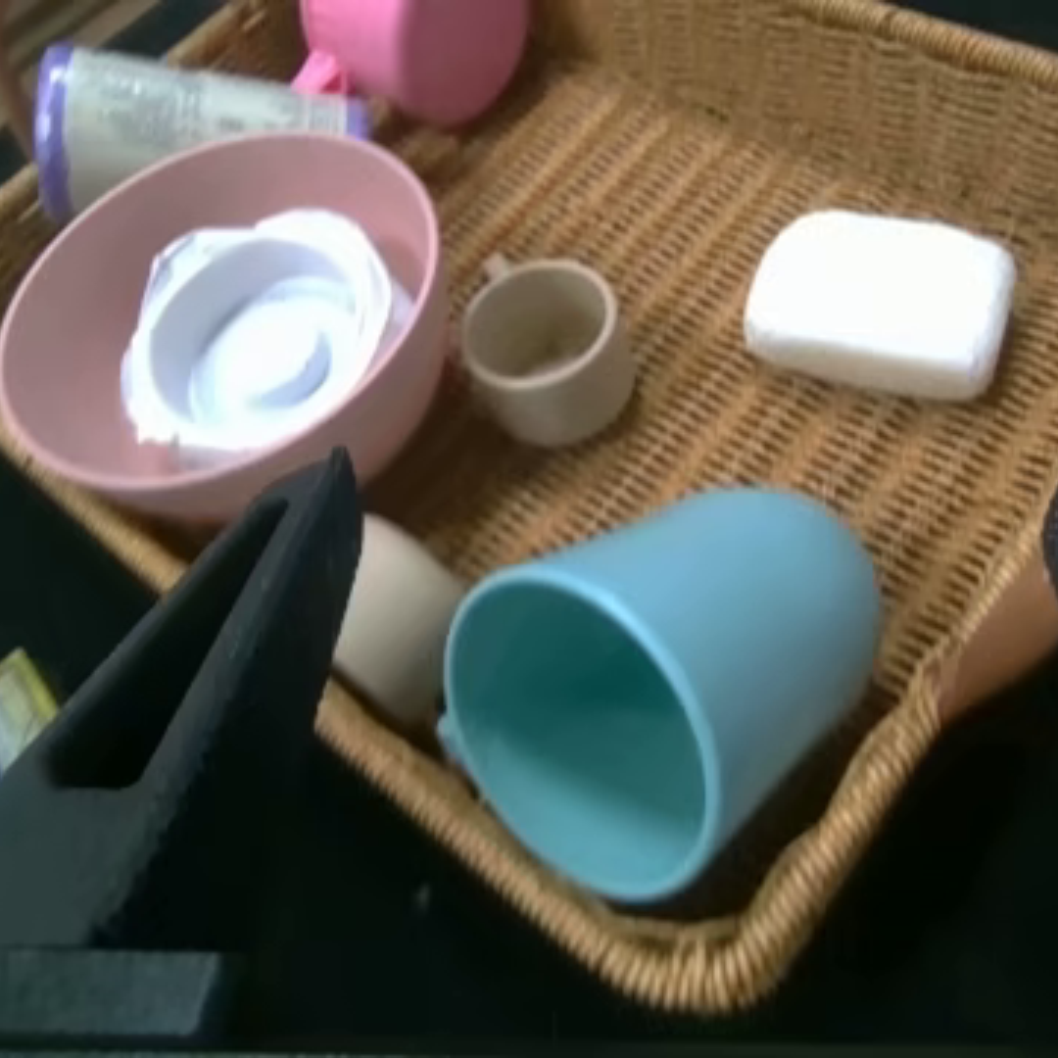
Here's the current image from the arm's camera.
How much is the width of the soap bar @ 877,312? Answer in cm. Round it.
Best guess: 6 cm.
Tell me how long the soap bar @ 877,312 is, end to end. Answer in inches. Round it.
3 in end to end.
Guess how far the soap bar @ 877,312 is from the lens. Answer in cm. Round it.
Approximately 31 cm.
